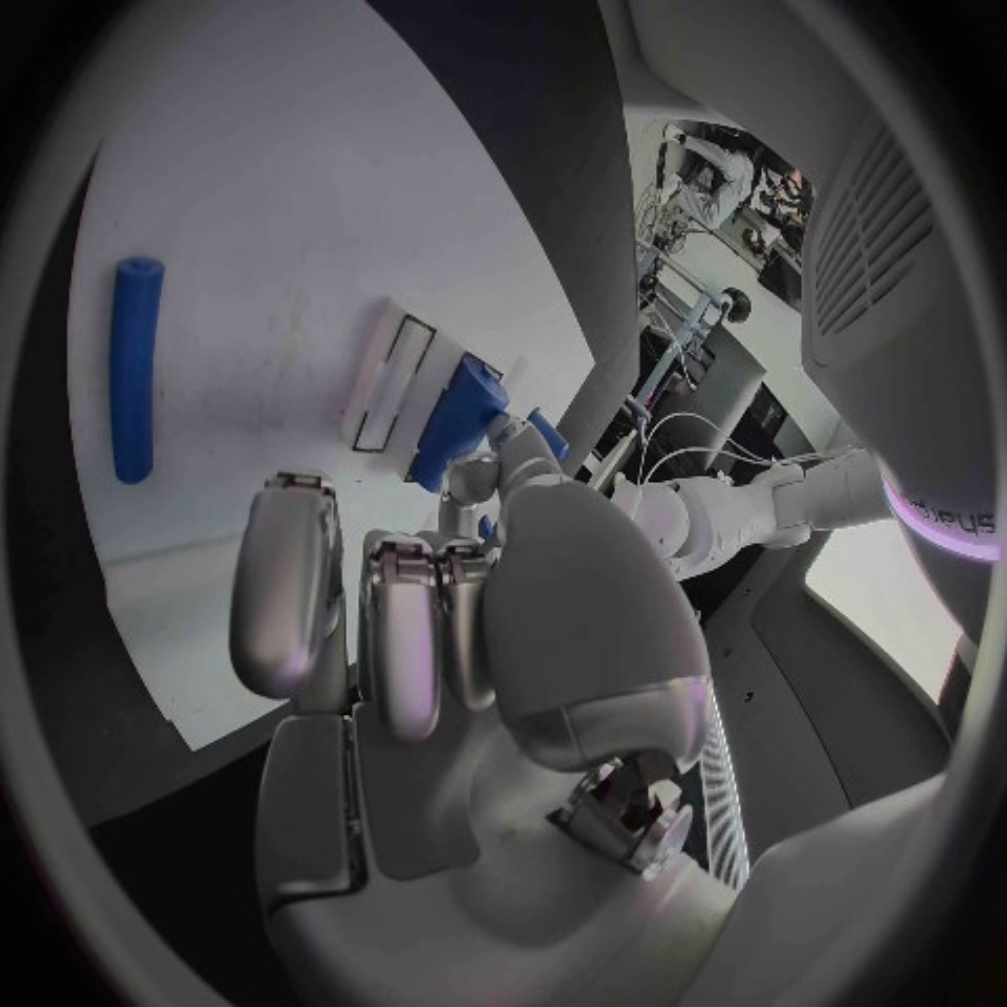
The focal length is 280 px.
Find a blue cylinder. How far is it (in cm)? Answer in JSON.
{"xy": [473, 397], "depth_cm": 13.0}
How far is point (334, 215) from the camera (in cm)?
6.3
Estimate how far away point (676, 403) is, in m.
1.283
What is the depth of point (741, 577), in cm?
234.3
